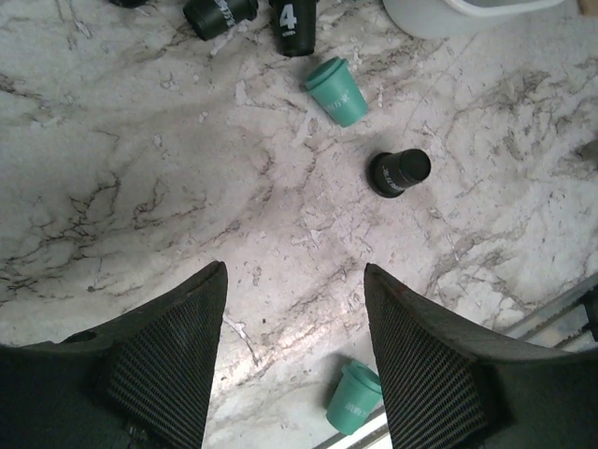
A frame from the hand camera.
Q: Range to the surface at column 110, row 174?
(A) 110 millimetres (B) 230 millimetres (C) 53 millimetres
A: (B)
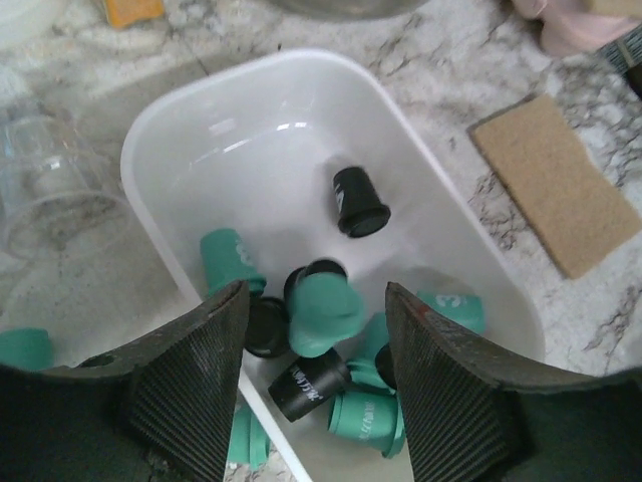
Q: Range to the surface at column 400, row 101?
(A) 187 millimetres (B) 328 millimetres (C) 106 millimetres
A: (B)
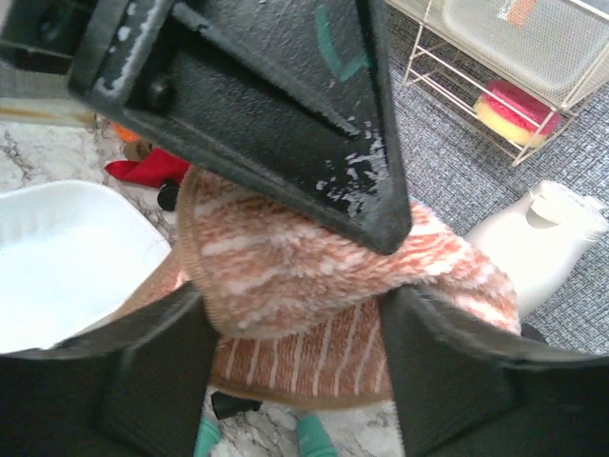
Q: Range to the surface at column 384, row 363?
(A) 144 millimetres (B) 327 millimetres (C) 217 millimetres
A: (A)
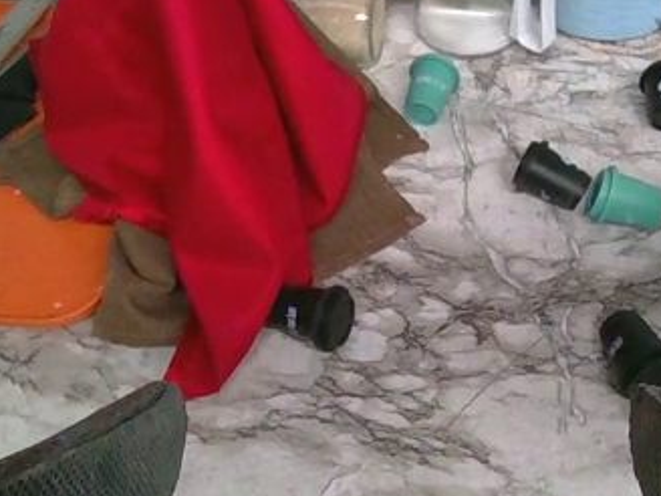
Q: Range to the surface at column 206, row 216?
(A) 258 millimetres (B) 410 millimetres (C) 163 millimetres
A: (B)
